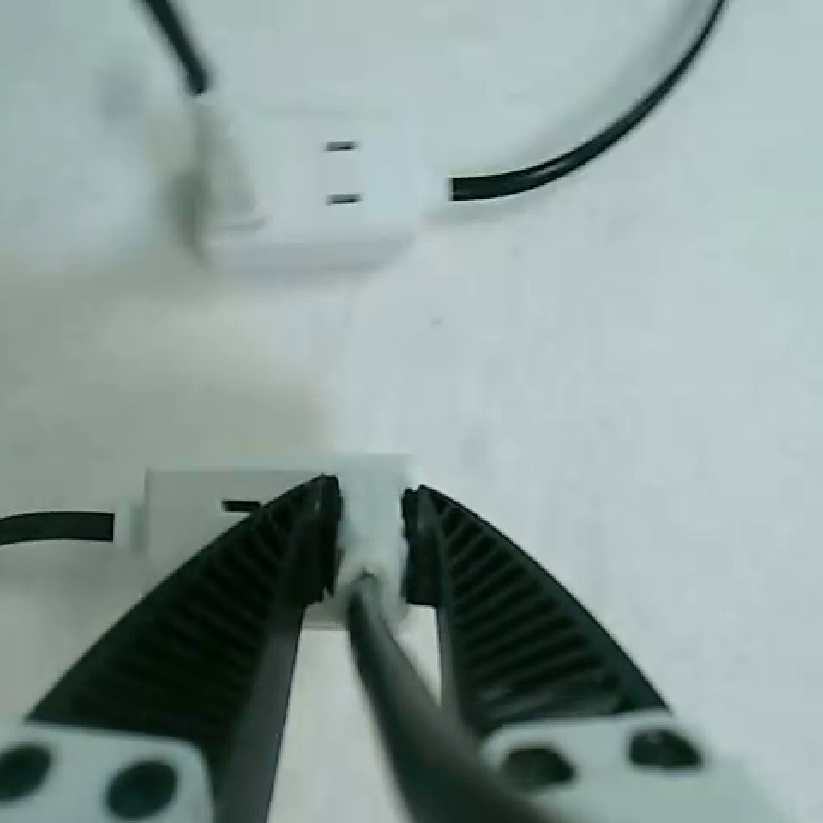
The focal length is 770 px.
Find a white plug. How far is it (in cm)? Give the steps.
Position in the image: (307, 189)
Edge pixels: (320, 114), (320, 268)
Apparent span = 268 - 114 = 154 px
Actual span: about 3.3 cm
Depth = focal length * actual span / apparent span = 770 * 3.3 / 154 = 16.5 cm
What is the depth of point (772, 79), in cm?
20.8
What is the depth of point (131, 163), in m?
0.18
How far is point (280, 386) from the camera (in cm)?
17.9
